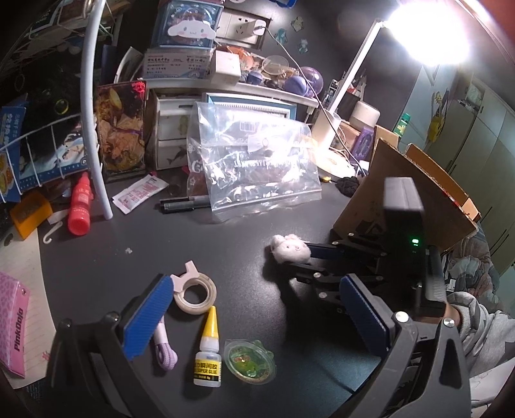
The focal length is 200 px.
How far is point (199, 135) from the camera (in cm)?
23.4
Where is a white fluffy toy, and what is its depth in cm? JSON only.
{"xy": [290, 249], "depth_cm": 22.0}
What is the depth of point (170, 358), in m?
0.120
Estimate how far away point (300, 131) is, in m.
0.344
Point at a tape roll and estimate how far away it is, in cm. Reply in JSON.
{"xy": [201, 308], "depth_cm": 16.3}
